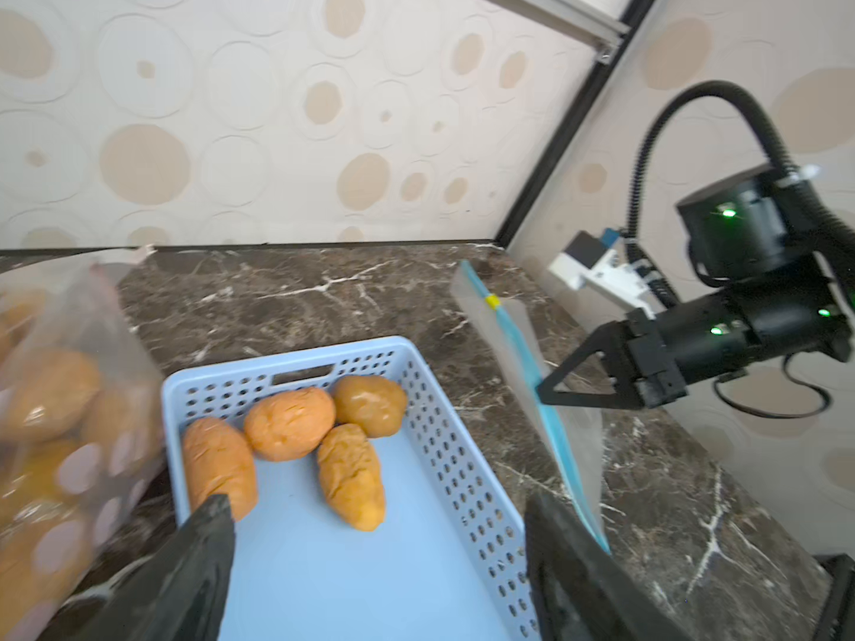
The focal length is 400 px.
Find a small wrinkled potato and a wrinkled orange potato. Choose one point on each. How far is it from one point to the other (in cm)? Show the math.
Small wrinkled potato: at (345, 457), depth: about 36.3 cm
Wrinkled orange potato: at (290, 420), depth: about 36.3 cm
Difference in the image plane: about 5.9 cm
Depth difference = 36.3 - 36.3 = 0.0 cm
Total distance = sqrt(difference in the image plane^2 + depth difference^2) = sqrt(5.9^2 + 0.0^2) = 5.9 cm
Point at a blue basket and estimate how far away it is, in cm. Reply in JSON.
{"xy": [424, 580], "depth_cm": 35.7}
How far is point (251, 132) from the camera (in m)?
0.554
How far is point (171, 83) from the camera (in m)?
0.474
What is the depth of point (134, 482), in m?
0.284
